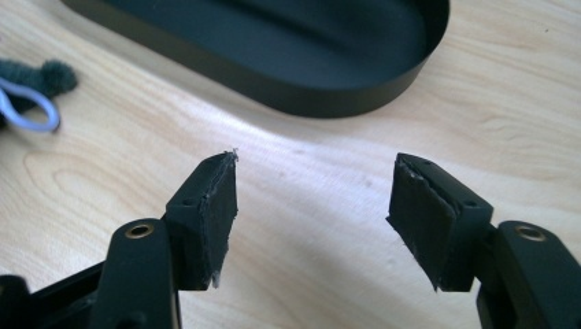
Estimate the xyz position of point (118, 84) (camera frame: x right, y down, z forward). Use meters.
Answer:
(-0.106, -0.049, 0.183)

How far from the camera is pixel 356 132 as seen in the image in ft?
0.576

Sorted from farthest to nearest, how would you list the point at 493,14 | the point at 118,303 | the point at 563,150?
the point at 493,14 > the point at 563,150 > the point at 118,303

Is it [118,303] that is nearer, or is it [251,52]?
[118,303]

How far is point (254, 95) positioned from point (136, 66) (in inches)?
3.20

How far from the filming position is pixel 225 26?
0.662 feet

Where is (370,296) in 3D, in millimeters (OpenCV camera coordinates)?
(38, 63, 141)

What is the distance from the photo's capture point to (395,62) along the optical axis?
196mm

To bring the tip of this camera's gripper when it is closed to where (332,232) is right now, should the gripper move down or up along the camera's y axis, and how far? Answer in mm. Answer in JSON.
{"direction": "down", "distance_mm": 28}

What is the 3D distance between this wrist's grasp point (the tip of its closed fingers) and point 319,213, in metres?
0.048

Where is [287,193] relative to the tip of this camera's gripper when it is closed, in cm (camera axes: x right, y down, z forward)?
(-1.0, 0.9, 4.7)

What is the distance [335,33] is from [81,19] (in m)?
0.173

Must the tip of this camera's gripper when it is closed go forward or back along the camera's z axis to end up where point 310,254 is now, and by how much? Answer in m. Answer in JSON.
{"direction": "forward", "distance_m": 0.035}

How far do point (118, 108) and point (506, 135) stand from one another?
23.3 centimetres

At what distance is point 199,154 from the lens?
0.167 metres

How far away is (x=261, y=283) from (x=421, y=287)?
7.8 cm

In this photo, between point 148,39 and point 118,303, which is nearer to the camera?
point 118,303

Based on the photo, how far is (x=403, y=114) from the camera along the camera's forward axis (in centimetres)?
18.2

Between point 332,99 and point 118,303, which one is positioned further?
point 332,99

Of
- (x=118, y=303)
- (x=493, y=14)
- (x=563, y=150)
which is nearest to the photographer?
(x=118, y=303)

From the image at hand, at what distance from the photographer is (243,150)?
0.169 meters

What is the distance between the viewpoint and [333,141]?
0.566ft

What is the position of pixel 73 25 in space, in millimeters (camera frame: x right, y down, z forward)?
(-147, -94, 200)

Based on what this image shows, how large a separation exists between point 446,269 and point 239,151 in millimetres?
120

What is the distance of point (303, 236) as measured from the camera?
5.94 inches

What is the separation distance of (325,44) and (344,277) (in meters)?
0.146

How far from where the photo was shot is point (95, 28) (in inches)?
7.86
